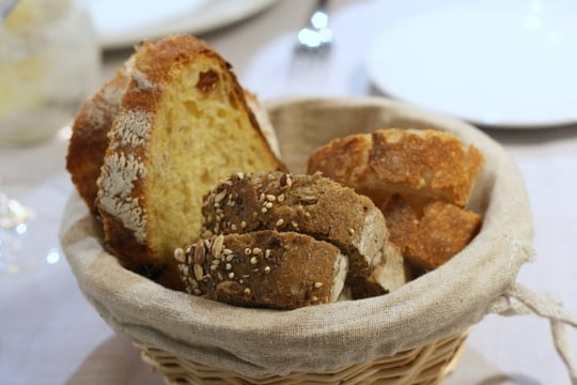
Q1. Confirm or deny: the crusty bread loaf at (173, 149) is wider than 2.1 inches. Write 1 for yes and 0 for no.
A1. 1

